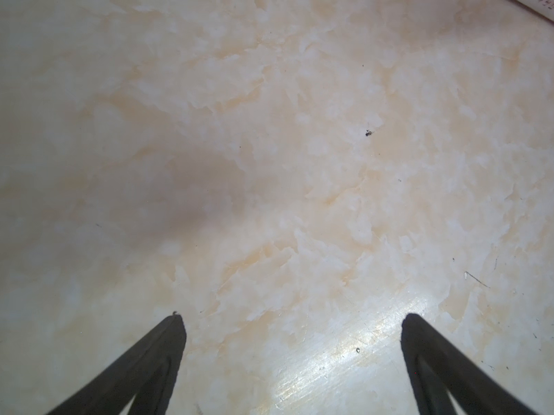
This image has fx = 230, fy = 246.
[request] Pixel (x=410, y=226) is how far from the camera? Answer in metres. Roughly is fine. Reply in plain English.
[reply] The distance between the lens and pixel (x=410, y=226) is 0.24 m.
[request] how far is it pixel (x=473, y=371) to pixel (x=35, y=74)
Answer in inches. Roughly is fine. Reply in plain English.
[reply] In the real scene, pixel (x=473, y=371) and pixel (x=35, y=74) are separated by 14 in, point to point.
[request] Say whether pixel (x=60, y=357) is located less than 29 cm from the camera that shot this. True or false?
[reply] True
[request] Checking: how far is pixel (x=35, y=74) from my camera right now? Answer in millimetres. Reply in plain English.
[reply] The distance between the lens and pixel (x=35, y=74) is 214 mm.
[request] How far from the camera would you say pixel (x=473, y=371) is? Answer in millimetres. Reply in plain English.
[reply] The range from the camera to pixel (x=473, y=371) is 63 mm.
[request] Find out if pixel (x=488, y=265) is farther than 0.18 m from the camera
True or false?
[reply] True
